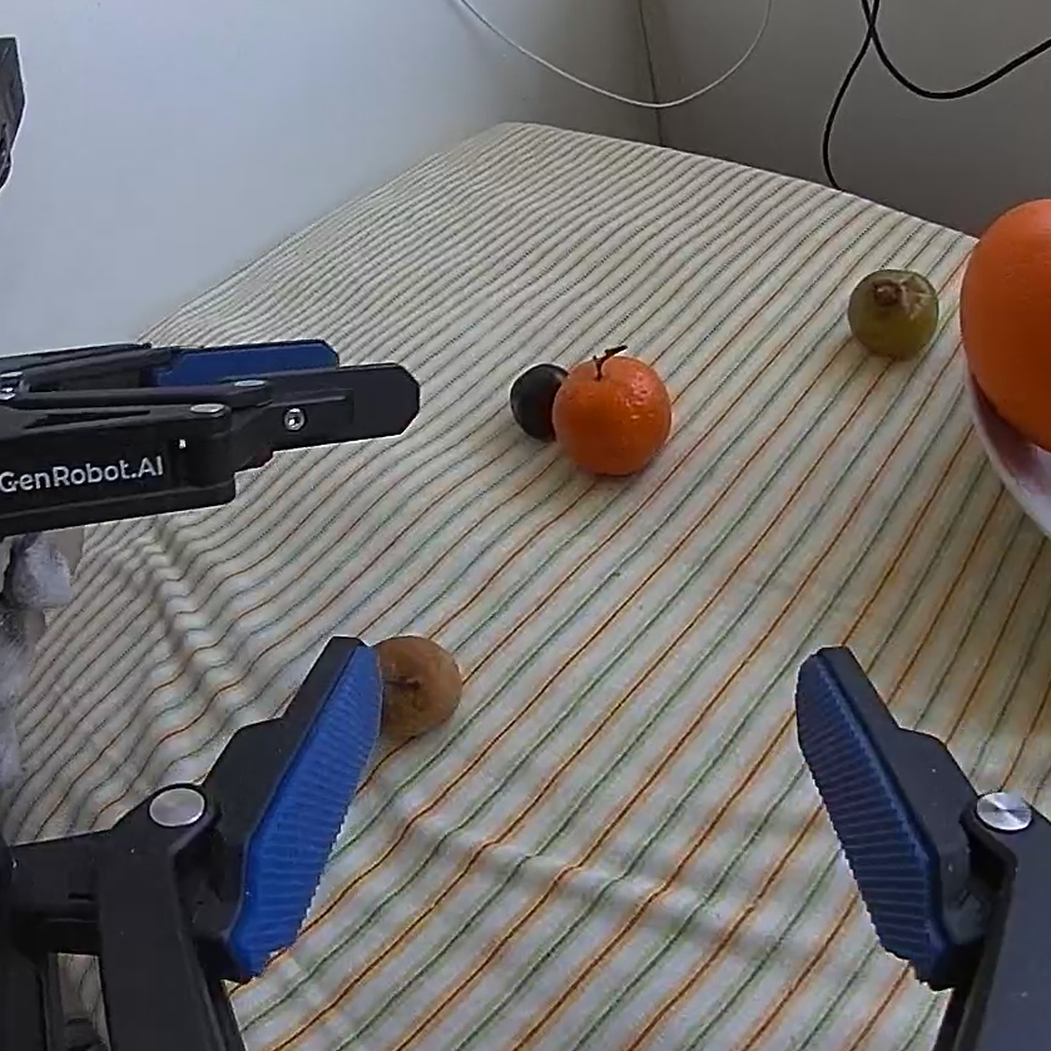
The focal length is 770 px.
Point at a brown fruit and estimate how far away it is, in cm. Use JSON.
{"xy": [420, 675], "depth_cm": 17.6}
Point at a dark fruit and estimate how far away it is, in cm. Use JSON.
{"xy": [530, 398], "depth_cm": 25.8}
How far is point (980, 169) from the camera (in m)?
0.454
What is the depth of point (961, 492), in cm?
21.4
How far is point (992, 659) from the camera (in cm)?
17.4
